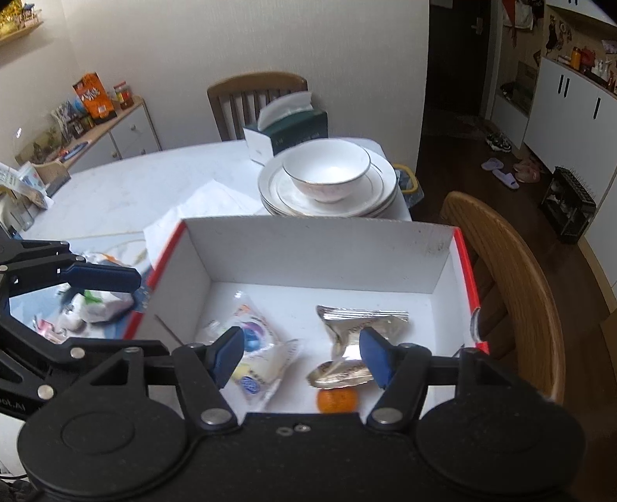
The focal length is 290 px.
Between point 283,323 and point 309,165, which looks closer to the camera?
point 283,323

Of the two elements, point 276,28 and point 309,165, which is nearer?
point 309,165

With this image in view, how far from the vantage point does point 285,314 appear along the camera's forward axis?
0.320 m

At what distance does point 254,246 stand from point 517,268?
342mm

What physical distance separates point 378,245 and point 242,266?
154 mm

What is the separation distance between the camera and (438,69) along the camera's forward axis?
2.134m

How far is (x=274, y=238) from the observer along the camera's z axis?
28.9 cm

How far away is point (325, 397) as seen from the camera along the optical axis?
228 millimetres

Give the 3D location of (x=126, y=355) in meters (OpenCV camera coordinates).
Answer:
(-0.061, 0.034, 0.079)

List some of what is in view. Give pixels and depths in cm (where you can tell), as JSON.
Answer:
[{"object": "small orange", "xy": [338, 400], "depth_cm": 22.4}, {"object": "clear blueberry snack packet", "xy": [259, 361]}, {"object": "green tissue box", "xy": [289, 128], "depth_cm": 49.2}, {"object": "bowl", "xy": [328, 174]}, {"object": "gold foil packet", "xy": [359, 329]}]

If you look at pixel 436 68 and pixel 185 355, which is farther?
pixel 436 68

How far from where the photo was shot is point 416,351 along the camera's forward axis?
3.68 inches

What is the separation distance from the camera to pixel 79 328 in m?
0.319

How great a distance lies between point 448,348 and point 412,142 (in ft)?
4.040

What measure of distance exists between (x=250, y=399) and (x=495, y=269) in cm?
37.5

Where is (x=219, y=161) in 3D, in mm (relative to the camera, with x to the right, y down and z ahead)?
(-188, -191, 577)

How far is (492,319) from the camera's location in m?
0.382

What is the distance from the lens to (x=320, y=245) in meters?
0.289
